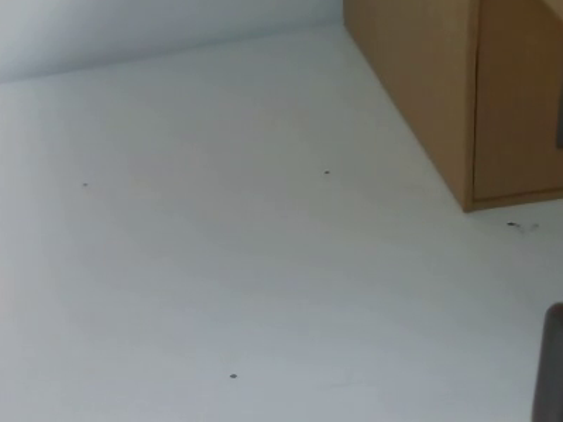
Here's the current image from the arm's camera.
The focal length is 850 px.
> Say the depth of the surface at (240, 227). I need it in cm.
41.4 centimetres, roughly.
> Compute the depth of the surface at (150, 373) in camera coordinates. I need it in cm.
I'd estimate 33.4 centimetres.
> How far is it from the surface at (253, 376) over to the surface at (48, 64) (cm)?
The distance is about 34.4 centimetres.
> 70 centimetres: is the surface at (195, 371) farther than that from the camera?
No
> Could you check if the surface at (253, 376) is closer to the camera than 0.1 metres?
No
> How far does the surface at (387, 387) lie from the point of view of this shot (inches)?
The camera is 12.5 inches from the surface at (387, 387).
